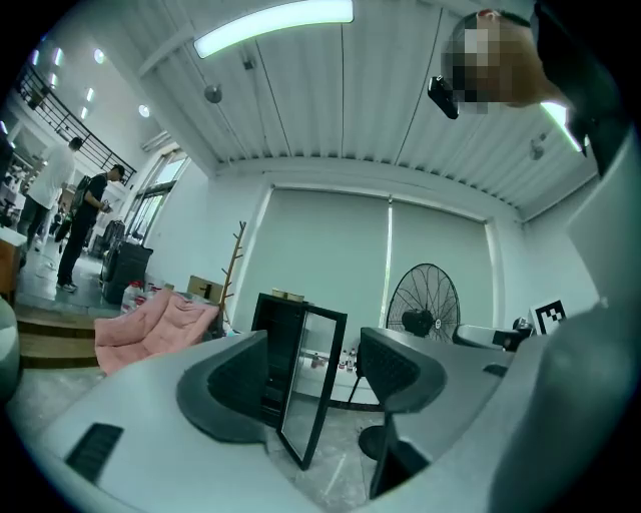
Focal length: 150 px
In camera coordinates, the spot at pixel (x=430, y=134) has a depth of 1.15 metres.
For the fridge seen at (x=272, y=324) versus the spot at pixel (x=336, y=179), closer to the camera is the fridge seen at (x=272, y=324).
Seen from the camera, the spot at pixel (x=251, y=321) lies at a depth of 1.67 metres.
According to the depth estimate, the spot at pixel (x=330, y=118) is 1.30 metres from the camera.
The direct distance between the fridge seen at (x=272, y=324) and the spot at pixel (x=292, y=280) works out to 0.66 metres.
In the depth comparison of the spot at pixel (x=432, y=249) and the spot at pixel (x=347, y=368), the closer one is the spot at pixel (x=347, y=368).
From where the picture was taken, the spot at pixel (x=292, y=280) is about 1.75 metres away.
